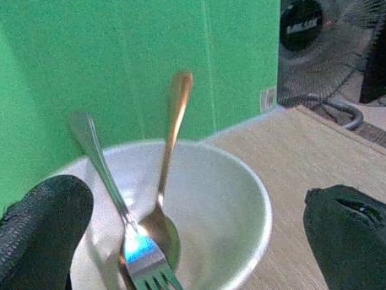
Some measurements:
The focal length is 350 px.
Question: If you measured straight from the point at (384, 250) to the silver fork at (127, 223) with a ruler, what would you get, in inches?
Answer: 8 inches.

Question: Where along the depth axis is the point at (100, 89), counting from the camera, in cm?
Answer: 30 centimeters.

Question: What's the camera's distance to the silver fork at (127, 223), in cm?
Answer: 24 centimeters.

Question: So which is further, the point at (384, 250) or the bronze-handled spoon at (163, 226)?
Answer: The bronze-handled spoon at (163, 226).

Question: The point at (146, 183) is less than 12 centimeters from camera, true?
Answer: No.

